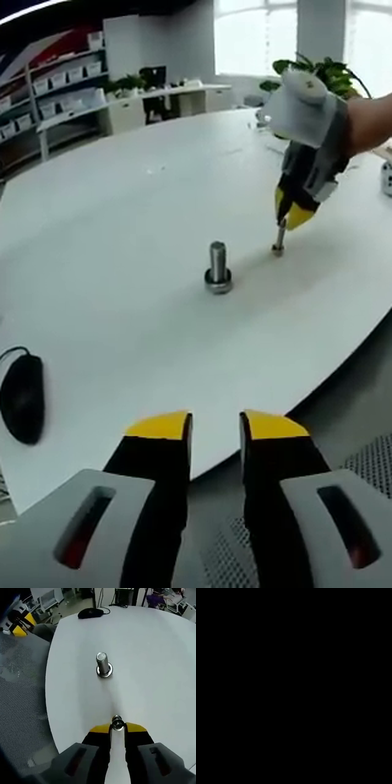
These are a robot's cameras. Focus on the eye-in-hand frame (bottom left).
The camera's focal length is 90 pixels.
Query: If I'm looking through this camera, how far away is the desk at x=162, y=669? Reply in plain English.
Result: The depth of the desk at x=162, y=669 is 0.18 m.
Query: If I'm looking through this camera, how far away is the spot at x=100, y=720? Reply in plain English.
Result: The depth of the spot at x=100, y=720 is 0.17 m.
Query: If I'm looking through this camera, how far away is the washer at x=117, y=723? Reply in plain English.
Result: The depth of the washer at x=117, y=723 is 0.12 m.
